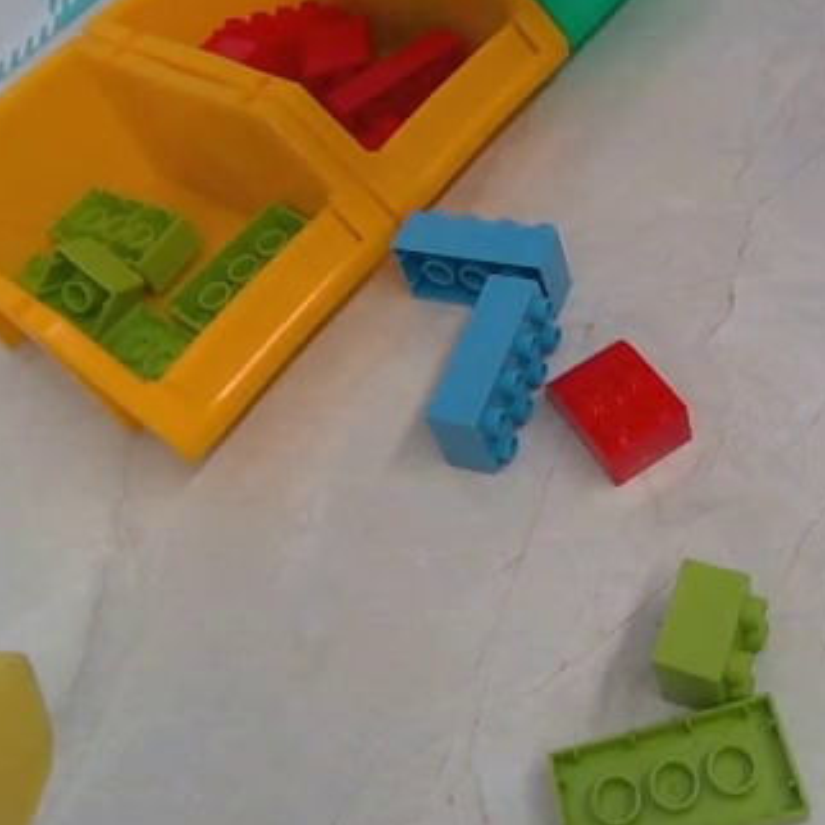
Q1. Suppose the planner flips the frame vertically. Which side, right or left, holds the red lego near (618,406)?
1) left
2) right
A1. 2) right

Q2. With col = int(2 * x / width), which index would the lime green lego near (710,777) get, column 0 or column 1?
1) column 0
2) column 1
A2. 2) column 1

